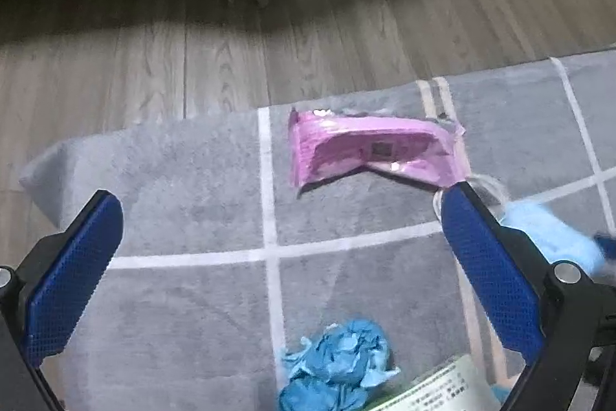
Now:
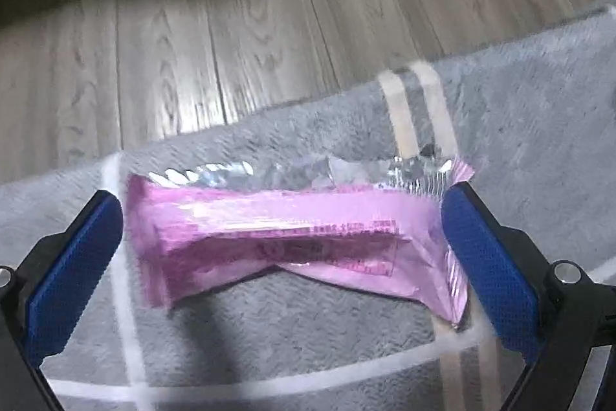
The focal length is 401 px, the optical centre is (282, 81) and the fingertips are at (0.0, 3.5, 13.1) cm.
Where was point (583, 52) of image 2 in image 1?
[529, 79]
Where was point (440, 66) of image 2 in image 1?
[448, 79]
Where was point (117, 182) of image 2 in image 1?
[267, 121]
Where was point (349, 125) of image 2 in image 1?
[399, 101]
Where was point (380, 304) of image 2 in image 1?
[418, 192]
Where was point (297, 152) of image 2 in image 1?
[374, 110]
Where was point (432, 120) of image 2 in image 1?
[443, 102]
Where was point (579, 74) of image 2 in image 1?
[526, 90]
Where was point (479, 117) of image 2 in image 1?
[467, 105]
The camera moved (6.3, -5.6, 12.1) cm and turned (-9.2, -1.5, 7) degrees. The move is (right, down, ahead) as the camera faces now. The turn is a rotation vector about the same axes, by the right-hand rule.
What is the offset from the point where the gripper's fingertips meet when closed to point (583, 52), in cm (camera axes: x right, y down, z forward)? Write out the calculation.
Match in image 1: (529, 79)
Lens distortion: noticeable, but triangulation still works here
Without the rotation = (529, 79) rotated by (9.2, 1.5, -7) degrees = (543, -19)
Shift in y = -19 - 52 = -71 px
Pixels from centre = -19 - 81 = -100 px
Depth = (focal length * move down - pixels from centre * move ahead) / shift = (401 * (-5.6) - (-100) * 12.1) / (-71) = (-2245.6 - (-1210)) / (-71) = -1035.6 / (-71) = 14.6 cm
Right of the camera ~ 13.9 cm
Down from the camera ~ -1.3 cm
From the fingertips = (right, down, depth) - fingertips = (13.9, -1.3, 14.6) - (0.0, 3.5, 13.1) = (13.9, -4.8, 1.5) cm
If I closed now, would that point be between the fingertips? no
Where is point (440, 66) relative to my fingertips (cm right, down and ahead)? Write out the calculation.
Match in image 1: (448, 79)
Lens distortion: small
Without the rotation = (448, 79) rotated by (9.2, 1.5, -7) degrees = (458, -8)
Shift in y = -8 - 66 = -74 px
Pixels from centre = -8 - 81 = -89 px
Depth = (focal length * move down - pixels from centre * move ahead) / shift = (401 * (-5.6) - (-89) * 12.1) / (-74) = (-2245.6 - (-1076.9)) / (-74) = -1168.7 / (-74) = 15.8 cm
Right of the camera ~ 6.6 cm
Down from the camera ~ -0.6 cm
From the fingertips = (right, down, depth) - fingertips = (6.6, -0.6, 15.8) - (0.0, 3.5, 13.1) = (6.6, -4.1, 2.7) cm
If I closed now, would that point be between the fingertips? no
